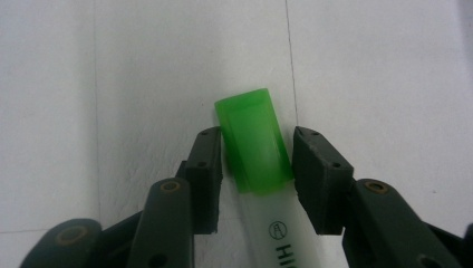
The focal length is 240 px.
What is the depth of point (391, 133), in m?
0.111
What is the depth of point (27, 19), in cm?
11.4
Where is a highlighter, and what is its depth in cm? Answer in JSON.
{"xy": [259, 168], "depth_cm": 9.6}
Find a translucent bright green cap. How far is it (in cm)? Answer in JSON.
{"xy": [251, 134], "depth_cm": 9.7}
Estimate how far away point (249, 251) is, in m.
0.108
